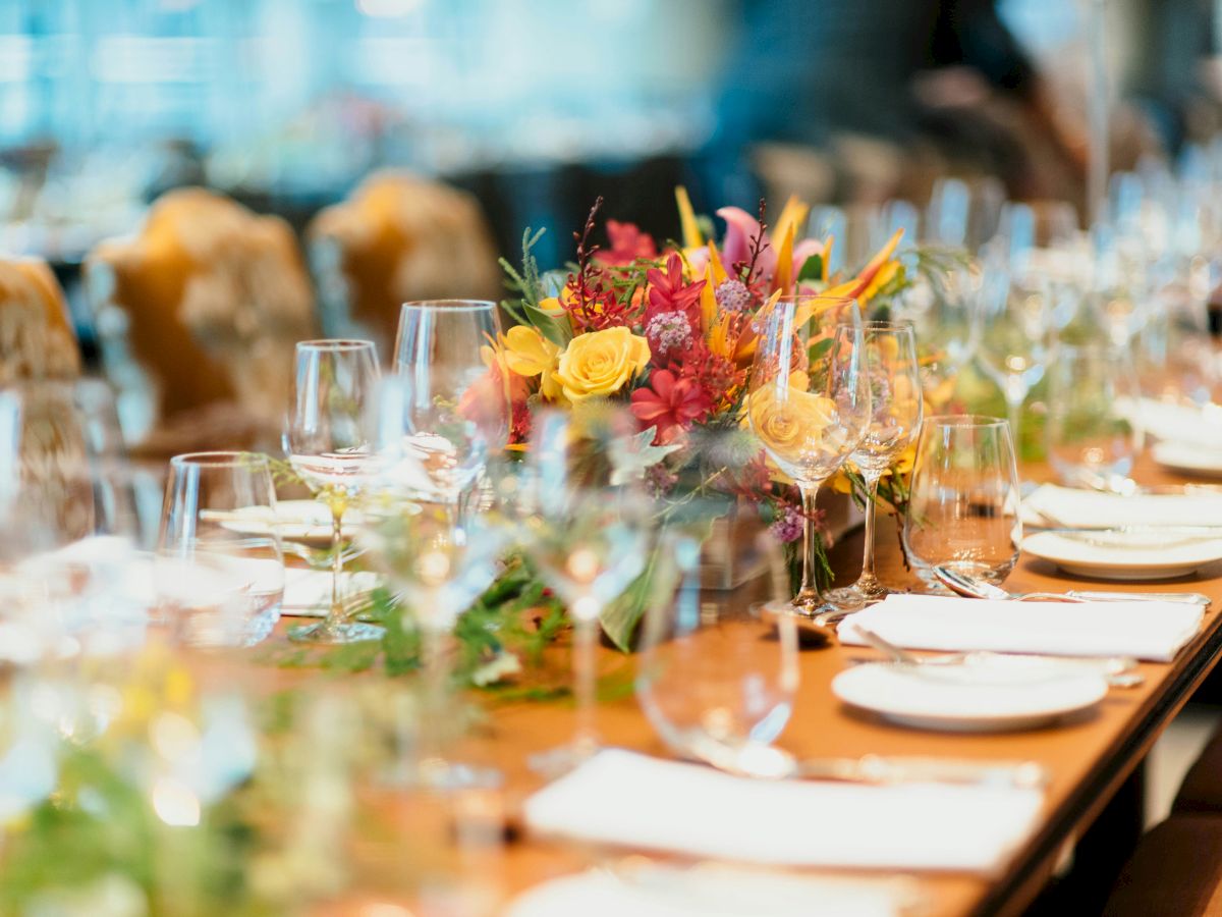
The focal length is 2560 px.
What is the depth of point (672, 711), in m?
1.43
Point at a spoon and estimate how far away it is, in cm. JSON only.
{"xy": [1099, 666], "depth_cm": 167.1}
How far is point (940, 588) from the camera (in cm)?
190.8
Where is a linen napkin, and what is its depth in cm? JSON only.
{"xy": [782, 815], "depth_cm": 139.7}
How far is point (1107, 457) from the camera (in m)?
2.31
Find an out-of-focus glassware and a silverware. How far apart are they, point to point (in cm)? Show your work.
Out-of-focus glassware: at (424, 562), depth ≈ 151.8 cm
Silverware: at (881, 768), depth ≈ 146.7 cm
Offset in the image plane ≈ 29.0 cm
Depth offset = 151.8 − 146.7 = 5.1 cm
Straight-line distance = √(offset in the image plane² + depth offset²) = √(29.0² + 5.1²) = 29.4 cm
